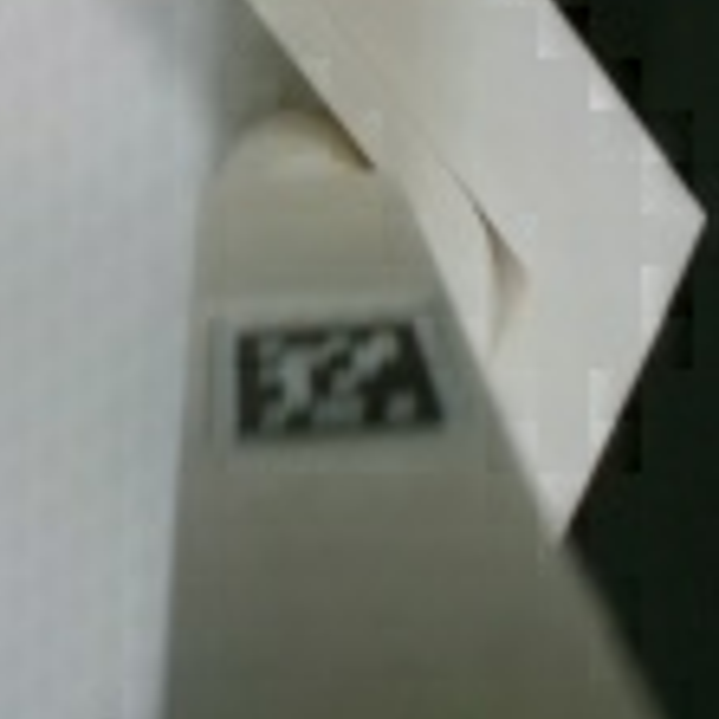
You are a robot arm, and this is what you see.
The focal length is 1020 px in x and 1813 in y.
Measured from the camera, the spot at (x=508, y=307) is 164 mm away.
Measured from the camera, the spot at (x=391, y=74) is 154 mm away.
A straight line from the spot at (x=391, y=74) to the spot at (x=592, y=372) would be 43 mm long.
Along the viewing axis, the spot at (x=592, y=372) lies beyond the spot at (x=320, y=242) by 45 mm.
